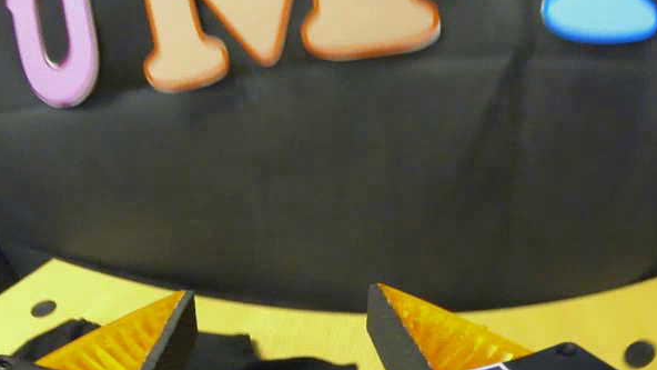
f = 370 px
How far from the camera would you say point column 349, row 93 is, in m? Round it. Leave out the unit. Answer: 0.43
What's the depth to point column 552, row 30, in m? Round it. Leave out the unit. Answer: 0.37
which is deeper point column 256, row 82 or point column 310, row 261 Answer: point column 310, row 261
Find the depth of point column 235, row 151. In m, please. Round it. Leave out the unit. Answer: 0.47
